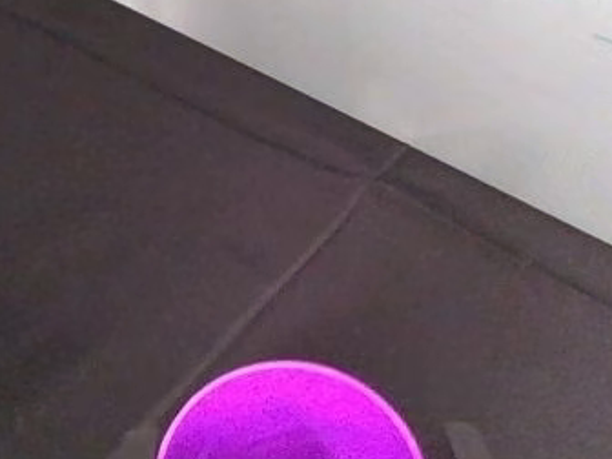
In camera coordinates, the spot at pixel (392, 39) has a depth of 28 inches.
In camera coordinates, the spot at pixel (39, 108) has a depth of 16 inches.
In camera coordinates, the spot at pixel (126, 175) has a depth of 15 inches.
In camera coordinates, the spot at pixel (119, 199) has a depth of 15 inches.
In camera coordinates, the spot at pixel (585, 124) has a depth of 25 inches.
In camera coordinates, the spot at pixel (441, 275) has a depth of 14 inches.
